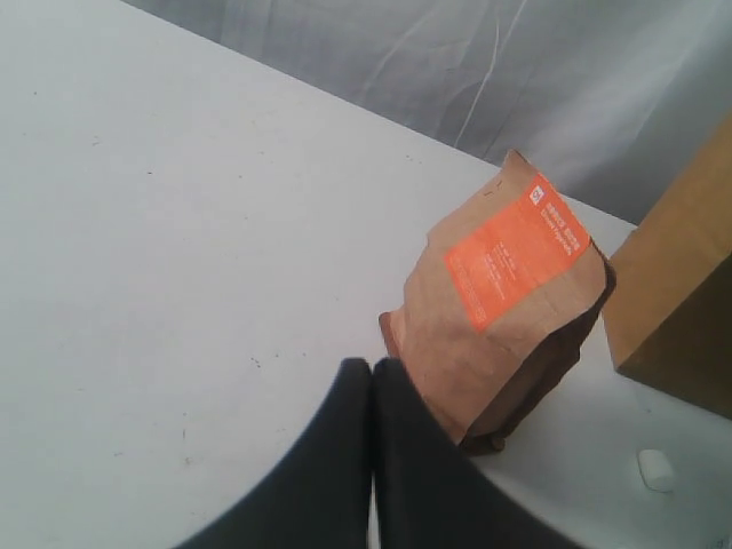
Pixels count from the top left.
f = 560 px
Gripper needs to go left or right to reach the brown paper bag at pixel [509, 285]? right
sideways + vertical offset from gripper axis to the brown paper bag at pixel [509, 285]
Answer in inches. 3.3 inches to the right, 2.6 inches down
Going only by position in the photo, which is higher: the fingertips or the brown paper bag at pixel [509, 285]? the brown paper bag at pixel [509, 285]
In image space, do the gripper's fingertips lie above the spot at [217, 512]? yes
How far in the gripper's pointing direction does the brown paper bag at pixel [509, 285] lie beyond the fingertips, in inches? 8.1 inches
